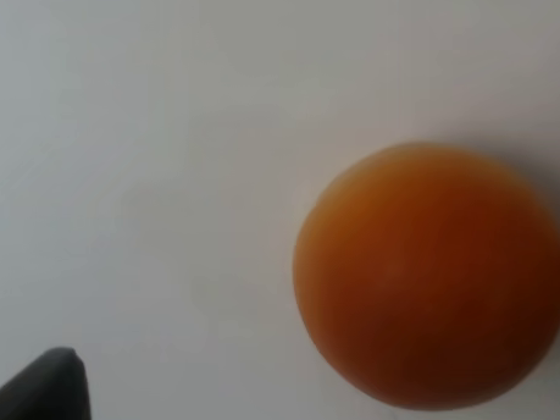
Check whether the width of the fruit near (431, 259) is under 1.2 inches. no
